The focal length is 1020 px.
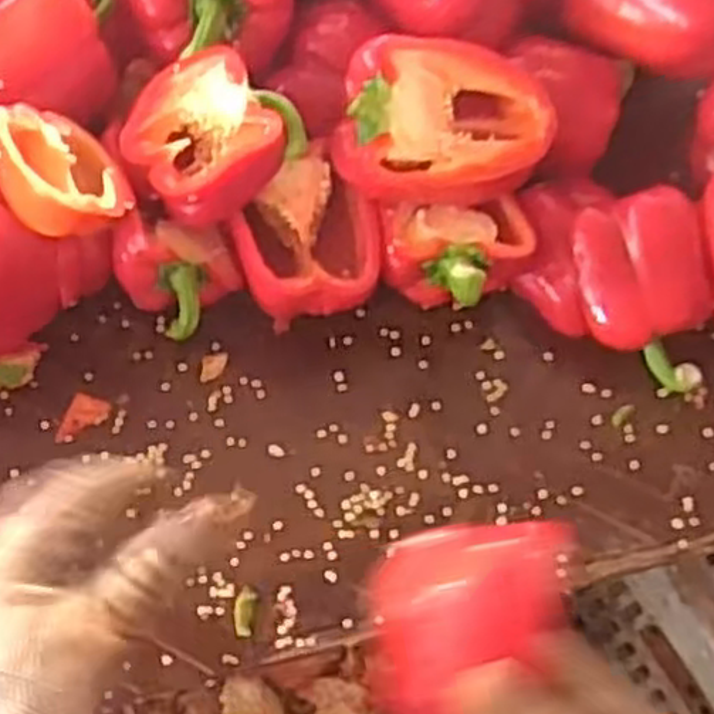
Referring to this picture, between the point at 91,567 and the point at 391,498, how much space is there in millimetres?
228

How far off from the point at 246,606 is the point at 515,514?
5.85 inches

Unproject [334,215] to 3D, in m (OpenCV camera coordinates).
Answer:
(-0.015, -0.080, 0.595)

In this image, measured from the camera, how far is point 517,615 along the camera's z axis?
1.252 ft

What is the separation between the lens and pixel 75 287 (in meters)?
0.54

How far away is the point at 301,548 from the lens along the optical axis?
20.52 inches

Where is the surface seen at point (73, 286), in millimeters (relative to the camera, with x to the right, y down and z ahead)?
(-154, -39, 542)

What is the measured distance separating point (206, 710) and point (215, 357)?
219 millimetres

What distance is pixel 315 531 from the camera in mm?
527

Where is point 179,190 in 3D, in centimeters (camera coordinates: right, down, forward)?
(-9.1, -8.4, 52.0)

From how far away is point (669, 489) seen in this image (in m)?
0.56

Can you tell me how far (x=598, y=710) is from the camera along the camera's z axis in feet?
1.19

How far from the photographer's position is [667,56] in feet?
1.96

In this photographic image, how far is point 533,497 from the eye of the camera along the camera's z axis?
0.55 m

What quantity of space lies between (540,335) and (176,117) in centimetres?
23.6

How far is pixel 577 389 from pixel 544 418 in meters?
0.03

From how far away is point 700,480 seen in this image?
22.25 inches

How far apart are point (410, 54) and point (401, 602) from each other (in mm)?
292
